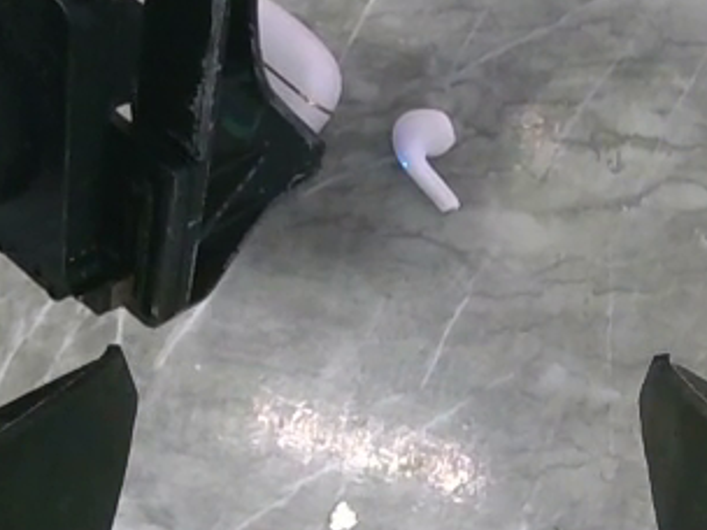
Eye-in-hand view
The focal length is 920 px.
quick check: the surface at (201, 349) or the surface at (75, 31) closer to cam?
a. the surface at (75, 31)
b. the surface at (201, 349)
a
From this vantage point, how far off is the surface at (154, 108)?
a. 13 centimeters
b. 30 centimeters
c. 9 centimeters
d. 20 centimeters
d
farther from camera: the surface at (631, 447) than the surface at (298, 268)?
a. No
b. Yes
a
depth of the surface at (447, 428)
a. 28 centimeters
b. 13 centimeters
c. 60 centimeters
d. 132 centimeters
a
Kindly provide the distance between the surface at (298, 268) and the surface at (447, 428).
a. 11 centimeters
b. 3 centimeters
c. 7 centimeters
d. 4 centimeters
c
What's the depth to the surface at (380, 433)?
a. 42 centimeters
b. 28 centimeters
b
